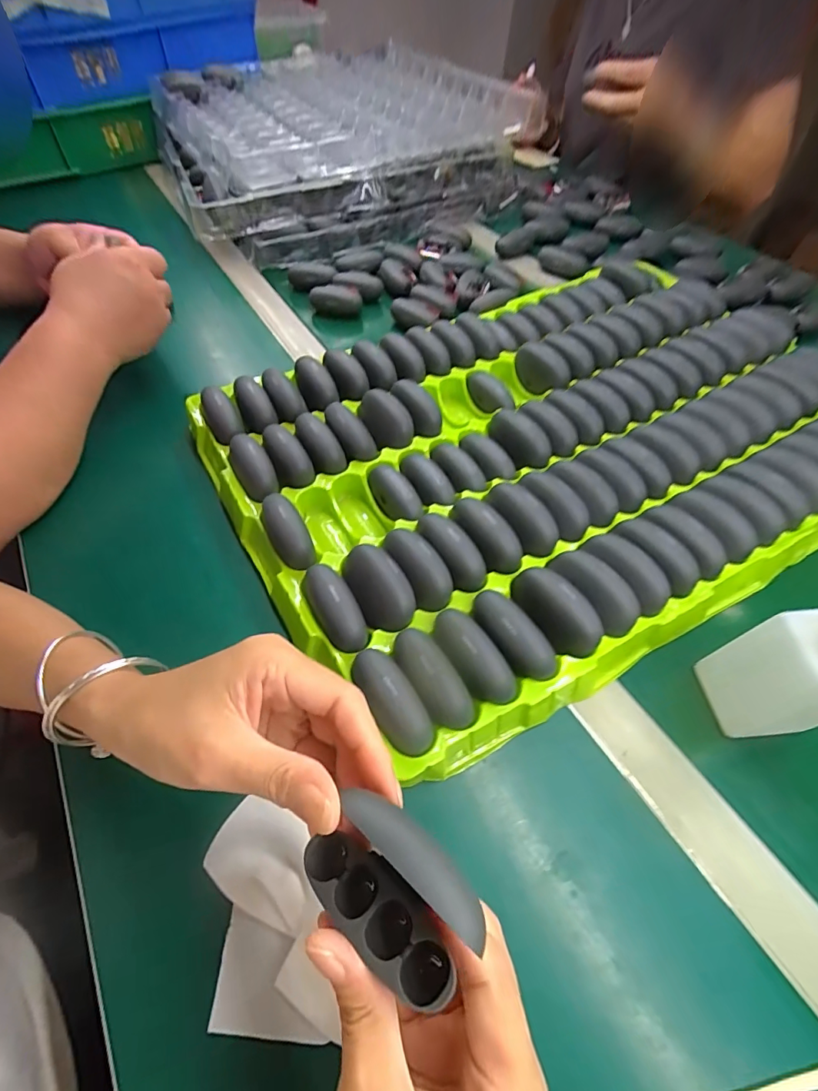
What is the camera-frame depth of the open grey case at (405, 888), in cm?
15.2
